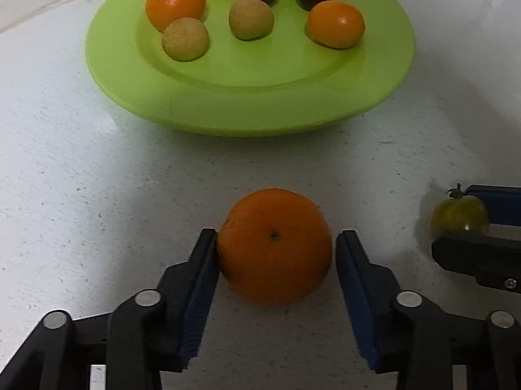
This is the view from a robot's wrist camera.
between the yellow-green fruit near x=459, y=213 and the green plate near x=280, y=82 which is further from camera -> Comparing the green plate near x=280, y=82 and the yellow-green fruit near x=459, y=213, the more distant object is the green plate.
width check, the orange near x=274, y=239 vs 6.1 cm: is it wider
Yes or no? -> No.
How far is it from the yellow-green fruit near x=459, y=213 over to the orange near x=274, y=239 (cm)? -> As the crow flies, the yellow-green fruit near x=459, y=213 to the orange near x=274, y=239 is 7.9 cm.
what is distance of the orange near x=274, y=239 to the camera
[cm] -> The orange near x=274, y=239 appears at a camera distance of 9.7 cm.
